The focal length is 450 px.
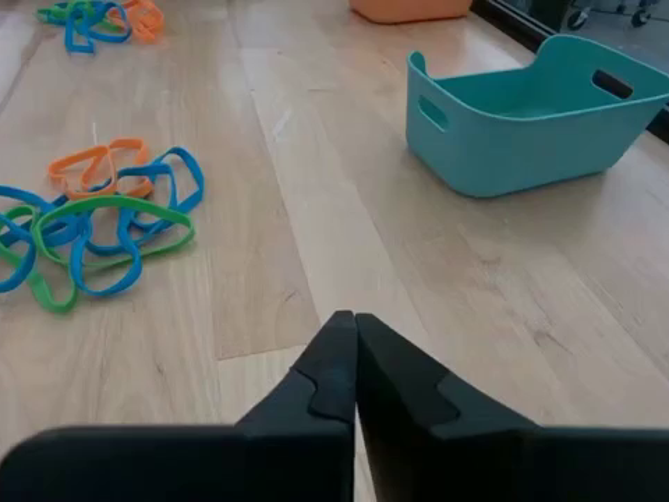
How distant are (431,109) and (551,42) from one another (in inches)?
5.21

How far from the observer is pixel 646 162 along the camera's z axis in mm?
330

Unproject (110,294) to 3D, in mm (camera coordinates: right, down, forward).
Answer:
(-106, 21, 207)

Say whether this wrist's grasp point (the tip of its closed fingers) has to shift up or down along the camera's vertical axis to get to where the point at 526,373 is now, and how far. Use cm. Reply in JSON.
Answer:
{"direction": "down", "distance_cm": 3.3}

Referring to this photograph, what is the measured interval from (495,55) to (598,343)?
35.6cm

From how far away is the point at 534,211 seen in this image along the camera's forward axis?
0.914 ft

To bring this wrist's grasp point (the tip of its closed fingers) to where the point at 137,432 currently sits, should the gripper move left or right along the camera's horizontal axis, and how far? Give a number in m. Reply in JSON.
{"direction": "left", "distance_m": 0.021}

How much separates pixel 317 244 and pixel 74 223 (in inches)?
5.03

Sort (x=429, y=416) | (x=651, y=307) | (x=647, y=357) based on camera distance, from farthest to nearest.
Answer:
(x=651, y=307)
(x=647, y=357)
(x=429, y=416)

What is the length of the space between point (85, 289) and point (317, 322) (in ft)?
0.35

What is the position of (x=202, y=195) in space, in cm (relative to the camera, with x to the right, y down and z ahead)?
(-7.9, -3.3, 26.6)

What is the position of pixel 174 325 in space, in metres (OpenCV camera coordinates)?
(-0.072, 0.033, 0.198)

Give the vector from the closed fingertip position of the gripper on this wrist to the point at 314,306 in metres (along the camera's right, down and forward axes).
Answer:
(-0.015, 0.007, 0.103)

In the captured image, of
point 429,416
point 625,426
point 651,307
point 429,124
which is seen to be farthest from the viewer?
point 429,124

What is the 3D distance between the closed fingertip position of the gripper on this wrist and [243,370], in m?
0.09

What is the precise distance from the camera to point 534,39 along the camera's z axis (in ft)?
1.56

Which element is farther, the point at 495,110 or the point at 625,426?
the point at 495,110

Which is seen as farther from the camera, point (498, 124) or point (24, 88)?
point (24, 88)

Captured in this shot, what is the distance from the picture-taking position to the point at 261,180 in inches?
11.05

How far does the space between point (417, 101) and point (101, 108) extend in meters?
0.23

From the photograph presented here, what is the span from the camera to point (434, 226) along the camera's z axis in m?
0.26

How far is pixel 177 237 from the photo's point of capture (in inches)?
9.40

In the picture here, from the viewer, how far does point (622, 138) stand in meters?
0.28

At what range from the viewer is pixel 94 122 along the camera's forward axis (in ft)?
1.04

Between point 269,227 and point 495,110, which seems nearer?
point 269,227

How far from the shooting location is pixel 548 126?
242mm

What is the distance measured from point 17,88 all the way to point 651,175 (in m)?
0.48
